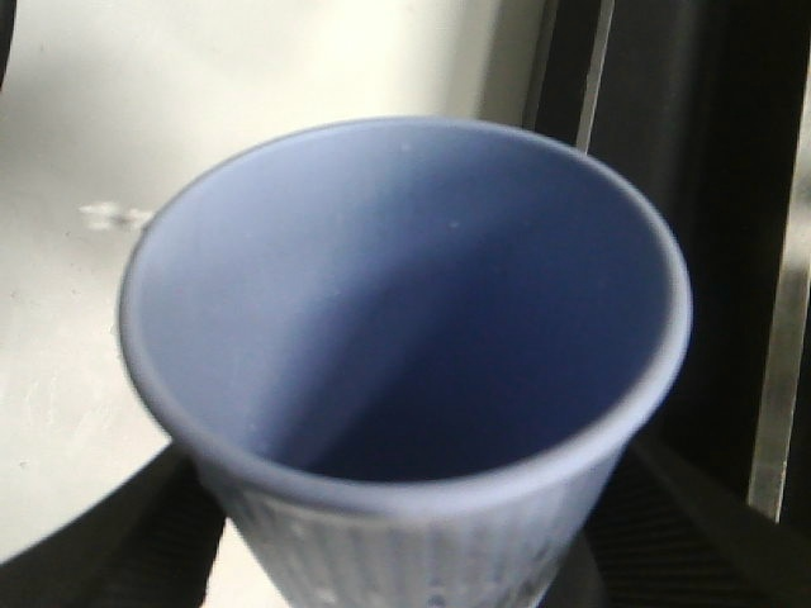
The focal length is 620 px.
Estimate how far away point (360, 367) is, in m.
0.15
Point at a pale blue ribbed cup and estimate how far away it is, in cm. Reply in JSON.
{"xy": [403, 329], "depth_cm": 14.6}
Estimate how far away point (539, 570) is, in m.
0.10
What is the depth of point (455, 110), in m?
0.39
